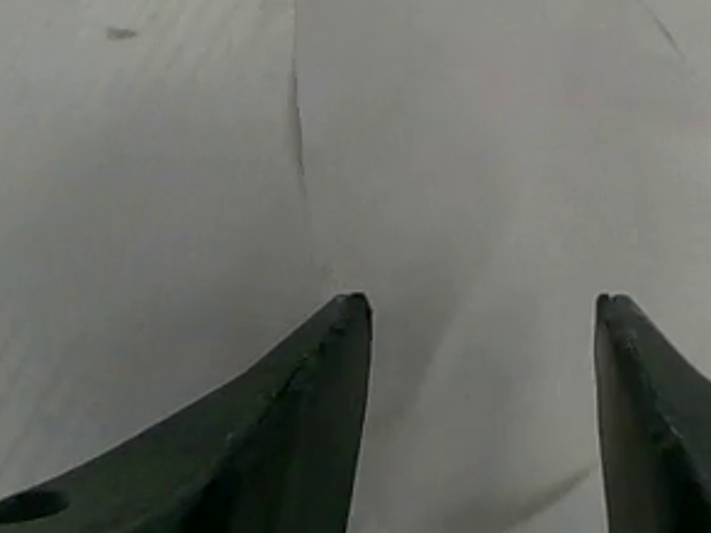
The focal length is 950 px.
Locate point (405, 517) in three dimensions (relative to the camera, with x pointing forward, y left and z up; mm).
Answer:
(187, -10, -47)

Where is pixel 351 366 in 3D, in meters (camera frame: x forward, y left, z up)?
(0.133, 0.000, -0.013)

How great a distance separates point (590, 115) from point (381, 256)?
0.050 m

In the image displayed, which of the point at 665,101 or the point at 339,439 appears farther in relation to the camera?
the point at 665,101

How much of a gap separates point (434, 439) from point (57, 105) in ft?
0.296

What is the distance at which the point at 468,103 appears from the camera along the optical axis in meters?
0.180

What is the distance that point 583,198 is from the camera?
0.186 m

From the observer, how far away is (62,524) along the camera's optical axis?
2.88 inches

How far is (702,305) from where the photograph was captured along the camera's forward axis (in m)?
0.193

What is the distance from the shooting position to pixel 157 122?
17.1 centimetres

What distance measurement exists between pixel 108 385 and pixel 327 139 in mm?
56

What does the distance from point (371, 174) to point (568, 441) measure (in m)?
0.067

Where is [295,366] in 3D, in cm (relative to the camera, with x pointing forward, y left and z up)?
(11.5, 0.6, -1.1)

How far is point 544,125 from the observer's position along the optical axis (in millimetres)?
183

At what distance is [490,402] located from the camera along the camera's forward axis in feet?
0.615

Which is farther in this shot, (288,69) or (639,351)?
(288,69)

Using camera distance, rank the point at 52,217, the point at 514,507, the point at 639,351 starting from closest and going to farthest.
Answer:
the point at 639,351 < the point at 52,217 < the point at 514,507

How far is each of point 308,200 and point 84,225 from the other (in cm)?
3.8

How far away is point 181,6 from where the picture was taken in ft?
0.556

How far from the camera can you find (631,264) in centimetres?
18.9

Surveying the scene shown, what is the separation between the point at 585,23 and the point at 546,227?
4.2 cm

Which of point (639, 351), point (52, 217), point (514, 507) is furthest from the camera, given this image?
point (514, 507)
